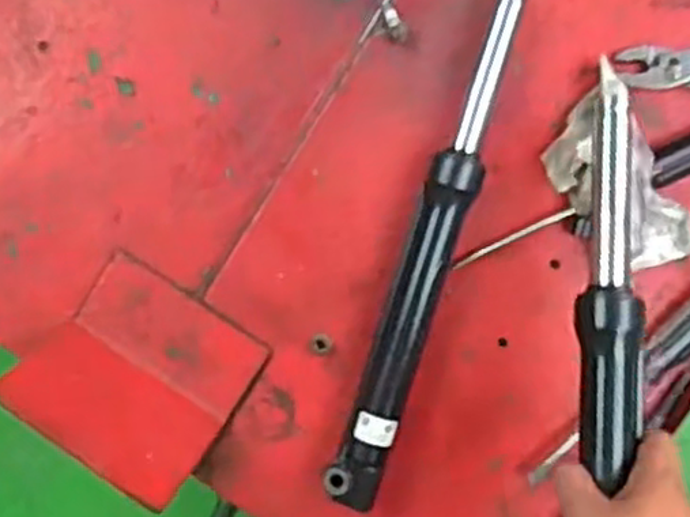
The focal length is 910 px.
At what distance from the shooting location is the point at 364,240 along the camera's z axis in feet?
2.409

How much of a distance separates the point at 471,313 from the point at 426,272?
2.28 inches

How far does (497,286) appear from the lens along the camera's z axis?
2.402 feet

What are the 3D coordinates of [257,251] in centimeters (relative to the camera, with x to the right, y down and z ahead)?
(-7.3, -0.7, 73.6)

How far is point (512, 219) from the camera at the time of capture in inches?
28.56

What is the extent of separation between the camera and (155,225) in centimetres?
74.3

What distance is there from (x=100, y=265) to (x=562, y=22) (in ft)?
1.382

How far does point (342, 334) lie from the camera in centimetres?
74.4

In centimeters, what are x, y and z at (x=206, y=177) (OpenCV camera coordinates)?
(-11.6, -6.8, 73.5)

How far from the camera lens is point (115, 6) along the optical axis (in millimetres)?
735

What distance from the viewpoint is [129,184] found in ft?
2.435

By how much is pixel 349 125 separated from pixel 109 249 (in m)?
0.224

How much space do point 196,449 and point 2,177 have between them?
11.11 inches

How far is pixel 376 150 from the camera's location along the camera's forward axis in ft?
2.392

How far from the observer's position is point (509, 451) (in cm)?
73.3

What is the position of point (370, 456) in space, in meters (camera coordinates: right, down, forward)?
(0.017, 0.152, 0.716)

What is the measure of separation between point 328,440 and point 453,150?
257mm
